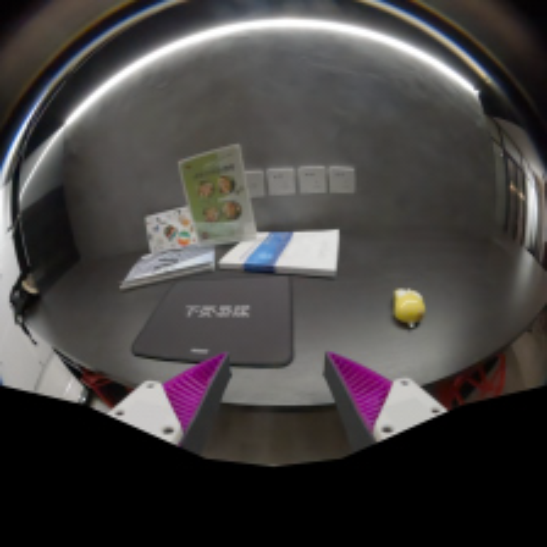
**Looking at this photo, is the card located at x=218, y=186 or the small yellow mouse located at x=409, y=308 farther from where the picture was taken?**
card

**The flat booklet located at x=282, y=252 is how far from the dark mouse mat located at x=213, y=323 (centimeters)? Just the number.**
27.7

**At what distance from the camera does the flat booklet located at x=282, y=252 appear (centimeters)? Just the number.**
56.6

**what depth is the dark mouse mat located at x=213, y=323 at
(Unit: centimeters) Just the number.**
36.9

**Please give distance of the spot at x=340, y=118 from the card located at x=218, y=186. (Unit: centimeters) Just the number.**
46.6

